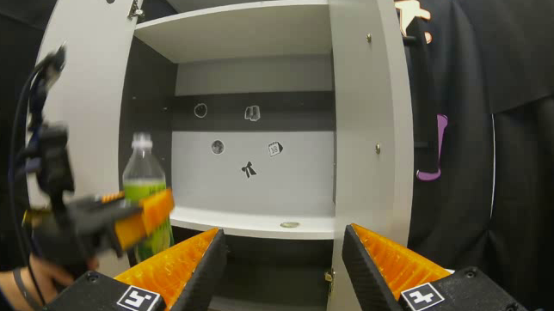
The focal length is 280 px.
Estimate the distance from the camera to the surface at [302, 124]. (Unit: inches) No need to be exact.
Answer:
33
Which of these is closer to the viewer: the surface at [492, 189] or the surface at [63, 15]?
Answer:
surface at [63, 15]
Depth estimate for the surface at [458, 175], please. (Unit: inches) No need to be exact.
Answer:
39
